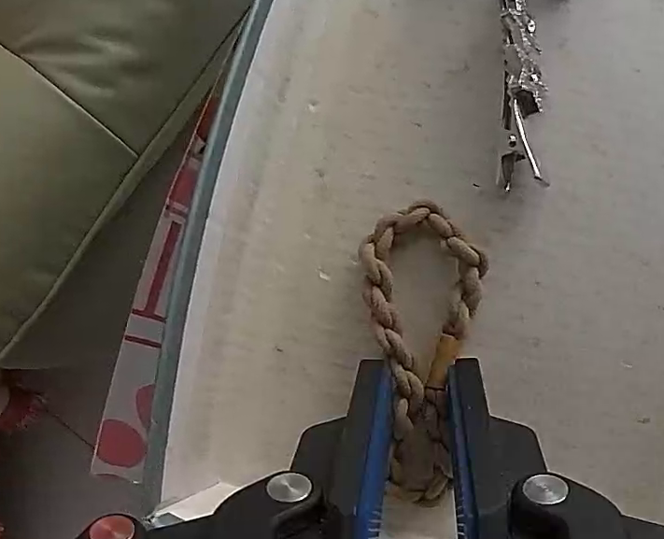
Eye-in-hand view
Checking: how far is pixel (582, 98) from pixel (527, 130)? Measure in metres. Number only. 0.017
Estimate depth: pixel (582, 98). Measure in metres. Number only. 0.129
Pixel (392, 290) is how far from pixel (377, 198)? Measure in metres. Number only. 0.023
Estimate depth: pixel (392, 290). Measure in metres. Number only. 0.136
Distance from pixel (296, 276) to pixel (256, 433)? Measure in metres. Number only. 0.041
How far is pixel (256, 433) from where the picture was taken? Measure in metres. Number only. 0.140
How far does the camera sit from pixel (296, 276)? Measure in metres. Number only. 0.143
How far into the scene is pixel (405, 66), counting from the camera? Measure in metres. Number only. 0.142
